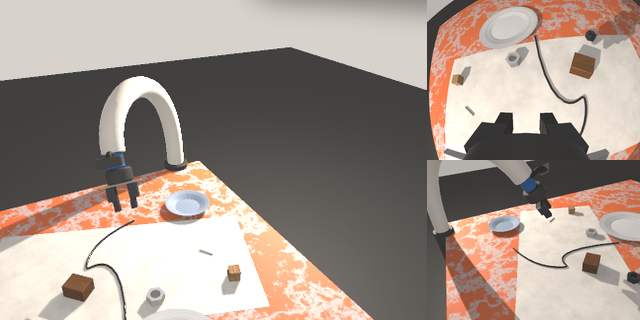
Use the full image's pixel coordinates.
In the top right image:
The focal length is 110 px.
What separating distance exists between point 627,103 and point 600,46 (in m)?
0.19

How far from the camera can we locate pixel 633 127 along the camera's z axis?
0.20m

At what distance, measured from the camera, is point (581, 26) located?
341mm

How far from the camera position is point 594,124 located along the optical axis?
23.3 cm

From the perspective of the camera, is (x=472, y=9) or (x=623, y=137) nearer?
(x=623, y=137)

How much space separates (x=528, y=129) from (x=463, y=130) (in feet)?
0.67

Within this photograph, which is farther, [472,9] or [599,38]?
[472,9]

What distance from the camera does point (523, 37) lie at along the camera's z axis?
0.34 m

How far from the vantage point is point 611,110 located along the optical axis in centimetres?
23.5

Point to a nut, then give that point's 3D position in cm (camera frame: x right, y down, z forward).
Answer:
(512, 56), at (-6.3, -6.8, 32.5)

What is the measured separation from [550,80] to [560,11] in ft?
0.96

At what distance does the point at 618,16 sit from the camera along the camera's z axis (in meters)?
0.34

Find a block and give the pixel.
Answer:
[582,66]

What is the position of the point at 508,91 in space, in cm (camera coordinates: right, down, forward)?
(-6.7, 3.0, 29.8)

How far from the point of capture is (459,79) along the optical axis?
0.32 metres

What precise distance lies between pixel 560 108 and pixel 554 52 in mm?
161

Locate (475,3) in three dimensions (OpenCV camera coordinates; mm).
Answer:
(-377, -495, 547)

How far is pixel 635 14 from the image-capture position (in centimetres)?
33.5

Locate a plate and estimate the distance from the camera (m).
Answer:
[508,27], 0.382 m
